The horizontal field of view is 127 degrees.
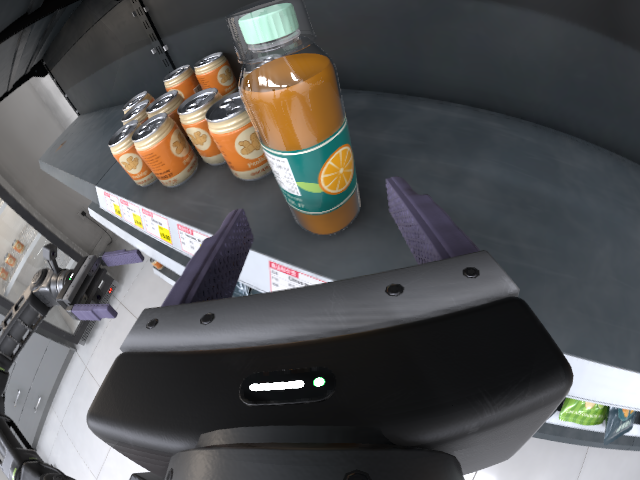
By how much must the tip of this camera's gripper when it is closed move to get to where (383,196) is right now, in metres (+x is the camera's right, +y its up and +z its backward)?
(0.065, 0.024, -0.096)

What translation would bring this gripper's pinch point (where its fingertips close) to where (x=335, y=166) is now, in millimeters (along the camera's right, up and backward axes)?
(13, 34, -20)

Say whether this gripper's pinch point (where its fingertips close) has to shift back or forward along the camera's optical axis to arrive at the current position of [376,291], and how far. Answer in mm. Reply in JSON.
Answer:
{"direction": "back", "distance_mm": 115}

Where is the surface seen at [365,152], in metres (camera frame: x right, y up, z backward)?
(0.053, 0.102, -0.322)

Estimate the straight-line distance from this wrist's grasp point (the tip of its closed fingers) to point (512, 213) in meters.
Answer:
0.198

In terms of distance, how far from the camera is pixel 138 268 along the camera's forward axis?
74.56 inches

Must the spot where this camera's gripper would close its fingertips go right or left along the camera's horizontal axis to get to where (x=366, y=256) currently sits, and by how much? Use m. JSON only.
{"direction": "right", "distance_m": 0.042}

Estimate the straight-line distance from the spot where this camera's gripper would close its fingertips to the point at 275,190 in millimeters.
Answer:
146

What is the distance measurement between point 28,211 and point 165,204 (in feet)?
5.483

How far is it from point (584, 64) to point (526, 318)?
38.5 cm

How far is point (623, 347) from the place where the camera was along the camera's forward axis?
5.42 inches

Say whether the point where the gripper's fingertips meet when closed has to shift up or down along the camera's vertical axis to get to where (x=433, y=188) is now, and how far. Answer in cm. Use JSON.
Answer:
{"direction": "up", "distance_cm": 3.3}

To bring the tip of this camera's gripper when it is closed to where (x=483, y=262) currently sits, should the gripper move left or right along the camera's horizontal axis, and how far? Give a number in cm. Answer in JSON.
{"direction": "right", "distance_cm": 4.6}

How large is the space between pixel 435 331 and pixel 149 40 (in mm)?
752

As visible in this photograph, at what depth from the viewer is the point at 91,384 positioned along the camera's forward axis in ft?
4.639

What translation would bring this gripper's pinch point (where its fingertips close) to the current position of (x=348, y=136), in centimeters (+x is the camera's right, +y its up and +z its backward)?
(2.3, 5.7, -2.0)

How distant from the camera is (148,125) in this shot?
32.5 centimetres

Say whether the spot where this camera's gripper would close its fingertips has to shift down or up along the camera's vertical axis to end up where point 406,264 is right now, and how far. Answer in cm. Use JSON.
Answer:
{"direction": "down", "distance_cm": 4.0}

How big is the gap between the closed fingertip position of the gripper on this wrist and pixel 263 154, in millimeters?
158

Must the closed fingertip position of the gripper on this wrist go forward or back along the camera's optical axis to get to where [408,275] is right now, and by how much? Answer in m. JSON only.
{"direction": "back", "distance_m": 0.113}
